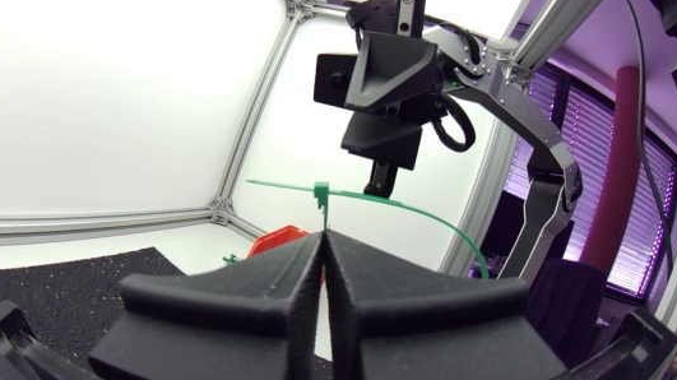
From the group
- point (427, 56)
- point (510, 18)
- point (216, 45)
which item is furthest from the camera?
point (216, 45)

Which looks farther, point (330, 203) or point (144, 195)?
point (330, 203)

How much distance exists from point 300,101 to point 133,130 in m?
0.503

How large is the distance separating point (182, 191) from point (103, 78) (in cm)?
41.3

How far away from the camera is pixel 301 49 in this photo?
0.849 m

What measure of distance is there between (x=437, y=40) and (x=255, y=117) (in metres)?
0.716

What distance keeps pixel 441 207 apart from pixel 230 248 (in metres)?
0.587

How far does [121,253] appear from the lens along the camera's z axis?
1.418ft

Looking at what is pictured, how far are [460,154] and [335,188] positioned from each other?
367mm

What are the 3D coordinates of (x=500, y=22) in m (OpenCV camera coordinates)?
(0.415, -0.403, 0.551)

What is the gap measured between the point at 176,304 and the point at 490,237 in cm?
195.4

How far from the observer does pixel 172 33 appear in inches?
18.91

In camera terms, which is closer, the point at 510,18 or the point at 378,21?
the point at 378,21

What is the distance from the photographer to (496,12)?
521 millimetres

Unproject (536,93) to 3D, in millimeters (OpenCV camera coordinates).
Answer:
(1850, -827, 2115)

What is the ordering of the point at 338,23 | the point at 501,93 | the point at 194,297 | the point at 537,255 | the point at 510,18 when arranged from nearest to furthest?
1. the point at 194,297
2. the point at 501,93
3. the point at 537,255
4. the point at 510,18
5. the point at 338,23

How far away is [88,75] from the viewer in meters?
0.341

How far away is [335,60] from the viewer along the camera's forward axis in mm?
216

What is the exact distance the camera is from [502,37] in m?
0.607

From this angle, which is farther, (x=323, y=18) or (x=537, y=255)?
(x=323, y=18)

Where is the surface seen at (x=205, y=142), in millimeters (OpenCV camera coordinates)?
(-373, -129, 745)

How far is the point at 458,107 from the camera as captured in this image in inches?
9.11

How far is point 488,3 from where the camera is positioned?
0.504 meters
